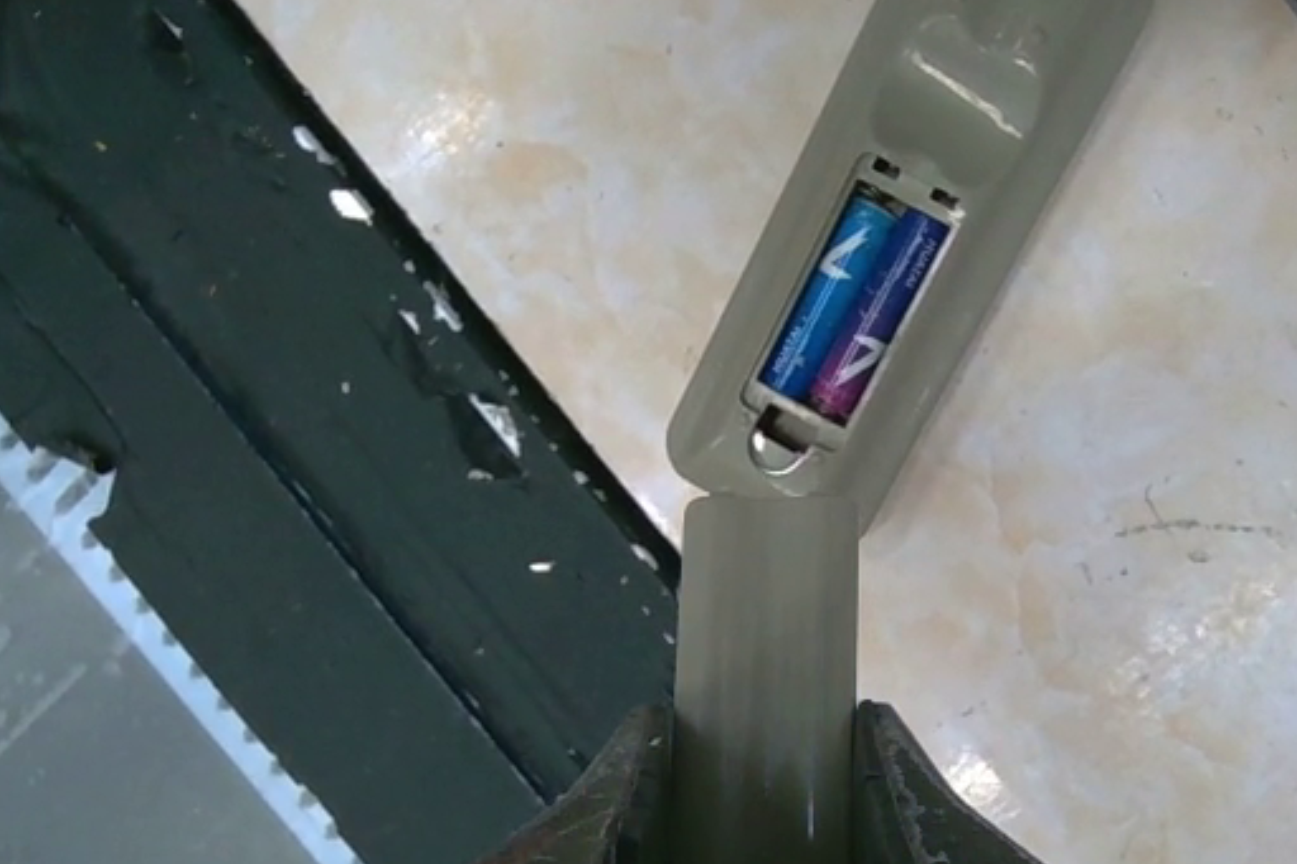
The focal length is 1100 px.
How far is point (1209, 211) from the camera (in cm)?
22.5
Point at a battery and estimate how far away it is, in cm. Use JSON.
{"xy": [842, 272], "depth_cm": 22.1}
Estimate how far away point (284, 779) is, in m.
0.29
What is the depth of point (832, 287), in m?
0.22
